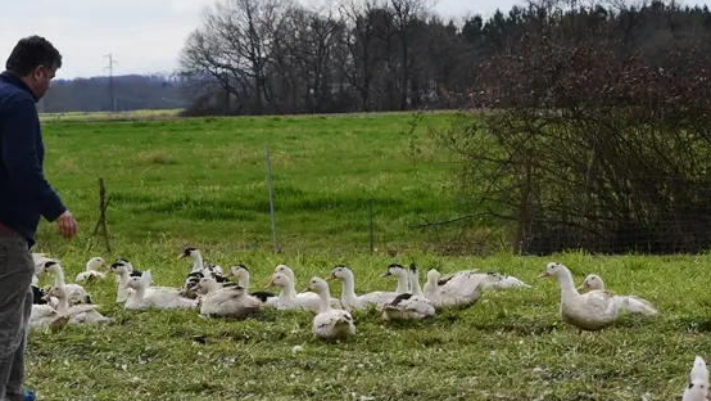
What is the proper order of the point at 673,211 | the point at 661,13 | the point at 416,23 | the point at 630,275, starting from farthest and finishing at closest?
1. the point at 416,23
2. the point at 661,13
3. the point at 673,211
4. the point at 630,275

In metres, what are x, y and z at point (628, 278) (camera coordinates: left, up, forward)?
(-2.96, -0.84, 13.85)

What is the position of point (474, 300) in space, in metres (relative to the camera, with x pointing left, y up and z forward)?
(-1.14, -0.95, 12.30)

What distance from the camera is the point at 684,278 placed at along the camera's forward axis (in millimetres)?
13648

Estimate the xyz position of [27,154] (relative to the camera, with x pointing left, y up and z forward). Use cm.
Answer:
(190, 26, 767)

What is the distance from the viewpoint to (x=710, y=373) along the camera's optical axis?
28.7ft

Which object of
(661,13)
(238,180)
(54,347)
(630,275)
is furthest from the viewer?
(661,13)

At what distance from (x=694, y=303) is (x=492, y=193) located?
811 cm

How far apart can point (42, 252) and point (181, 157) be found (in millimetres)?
13195

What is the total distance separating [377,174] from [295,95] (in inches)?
1377

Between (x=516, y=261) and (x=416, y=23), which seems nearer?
(x=516, y=261)

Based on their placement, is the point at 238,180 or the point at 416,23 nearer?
the point at 238,180

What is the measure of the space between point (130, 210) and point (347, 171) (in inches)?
246

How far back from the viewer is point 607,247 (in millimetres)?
18290

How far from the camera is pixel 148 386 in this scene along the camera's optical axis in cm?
902

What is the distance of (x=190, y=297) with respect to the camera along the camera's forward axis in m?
12.9

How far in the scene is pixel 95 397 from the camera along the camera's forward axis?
8.59 m

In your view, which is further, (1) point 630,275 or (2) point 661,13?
(2) point 661,13

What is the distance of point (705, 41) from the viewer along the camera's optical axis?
21.2 m

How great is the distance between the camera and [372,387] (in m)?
8.57

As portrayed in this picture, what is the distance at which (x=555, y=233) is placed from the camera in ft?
60.9

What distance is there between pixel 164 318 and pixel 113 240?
9521mm

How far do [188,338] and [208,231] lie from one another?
11606mm
